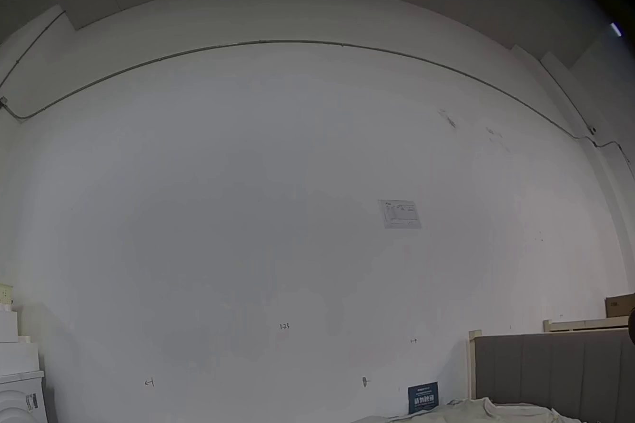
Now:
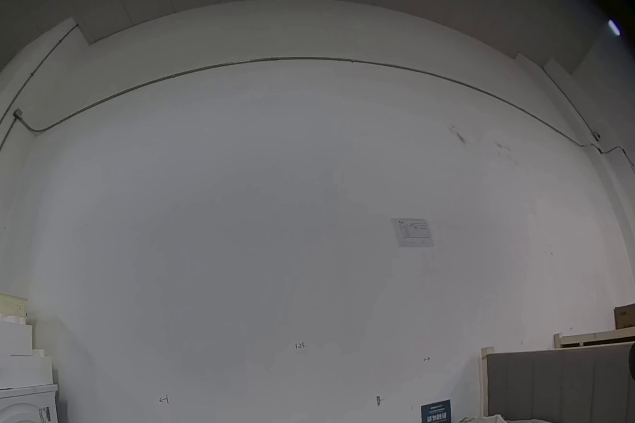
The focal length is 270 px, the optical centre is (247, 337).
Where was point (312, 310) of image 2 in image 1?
[297, 291]
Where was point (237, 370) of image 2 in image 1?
[222, 352]
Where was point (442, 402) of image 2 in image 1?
[430, 384]
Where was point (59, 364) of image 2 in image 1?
[45, 350]
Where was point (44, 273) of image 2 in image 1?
[29, 260]
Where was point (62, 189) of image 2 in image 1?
[46, 175]
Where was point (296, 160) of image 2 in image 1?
[282, 141]
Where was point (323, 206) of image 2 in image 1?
[308, 187]
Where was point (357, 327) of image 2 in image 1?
[343, 308]
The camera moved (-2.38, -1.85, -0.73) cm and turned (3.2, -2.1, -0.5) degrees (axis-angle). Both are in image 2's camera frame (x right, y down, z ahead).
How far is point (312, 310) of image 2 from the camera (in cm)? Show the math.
In image 1: (297, 291)
Lens distortion: small
Without the rotation = (297, 291) rotated by (-3.2, 2.1, 0.5) degrees = (307, 307)
Shift in x = 307 − 312 = -5 px, too small to triangulate
Depth ≈ 117.3 cm
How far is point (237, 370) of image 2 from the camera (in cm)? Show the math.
In image 1: (222, 352)
Lens distortion: small
Without the rotation = (222, 352) rotated by (-3.2, 2.1, 0.5) degrees = (232, 367)
Shift in x = 232 − 237 = -5 px, too small to triangulate
Depth ≈ 118.4 cm
